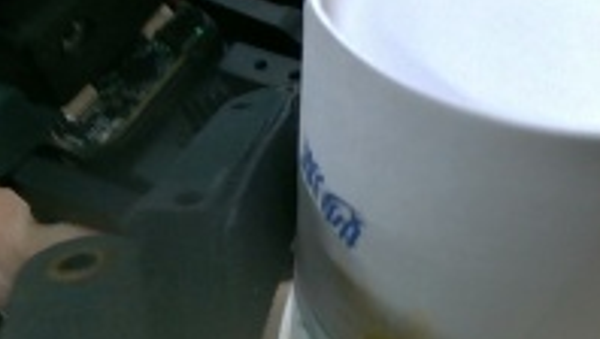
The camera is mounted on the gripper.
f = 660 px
What's the z-distance of the cup at (x=519, y=183) from the camera?
A) 56 mm B) 110 mm
A
Say the depth of the point at (x=586, y=334).
A) 65 mm B) 37 mm
A
Relative to the camera, is the point at (x=110, y=49) nearer than the point at (x=410, y=246)?
A) Yes B) No
B
Please report the distance between the lens and the point at (x=65, y=267).
A) 33 mm B) 147 mm C) 70 mm
C
How far is the point at (x=586, y=334) from the cup at (x=519, y=183)?
20 mm
